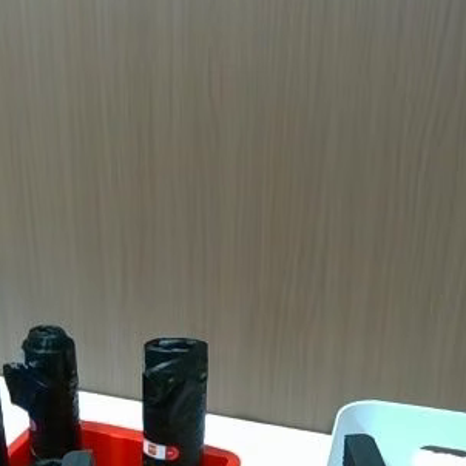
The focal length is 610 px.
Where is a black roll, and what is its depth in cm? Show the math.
Pixel: (175, 363)
Endpoints: (144, 449), (201, 450)
Apparent span = sqrt((201 - 144)**2 + (450 - 449)**2) = 57 px
Actual span ~ 4.1 cm
Depth = focal length * actual span / apparent span = 610 * 4.1 / 57 = 43.9 cm
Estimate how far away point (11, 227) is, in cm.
65.9
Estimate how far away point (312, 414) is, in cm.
62.0
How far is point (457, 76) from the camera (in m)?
0.49
